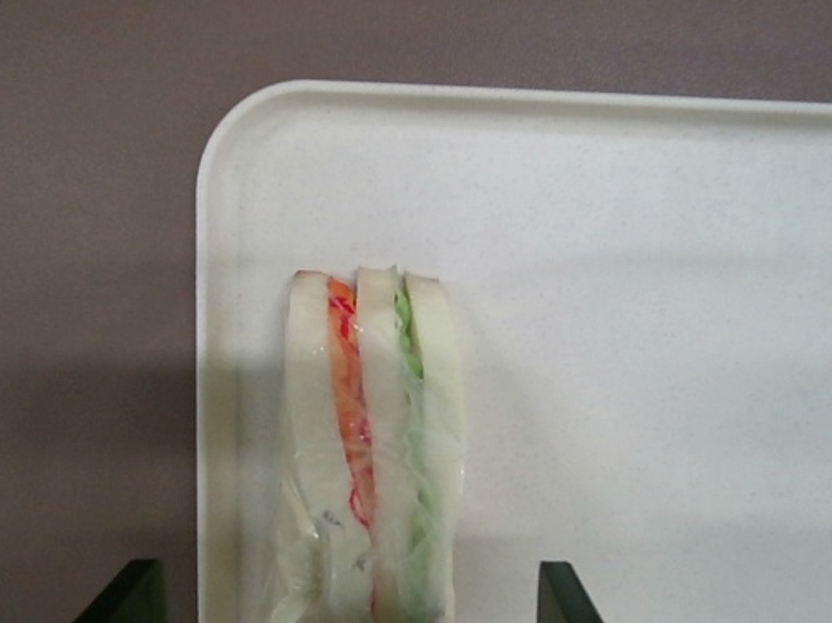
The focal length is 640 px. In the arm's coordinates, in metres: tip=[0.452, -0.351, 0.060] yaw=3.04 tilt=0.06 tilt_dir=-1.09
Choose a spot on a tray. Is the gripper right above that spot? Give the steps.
Tray: at (688, 282)
Spot straight below the gripper: (356, 572)
Gap right in the picture ~ 0.103 m
Gap up in the picture ~ 0.073 m
Picture right, in the arm's axes = (cos(yaw), sin(yaw)) = (cos(3.04), sin(3.04)) = (-0.995, 0.101)
Picture up, in the arm's axes = (-sin(yaw), cos(yaw)) = (-0.101, -0.995)
Move = gap right * picture right + gap up * picture up = 0.103 * (-0.995, 0.101) + 0.073 * (-0.101, -0.995) = (-0.110, -0.062) m
Target = tip + move = (0.452, -0.351) + (-0.110, -0.062) = (0.342, -0.413) m
Distance to move = sqrt((-0.110)**2 + (-0.062)**2) = 0.126 m
Lined up (within 0.02 m)? 0.126 >= 0.02, so no
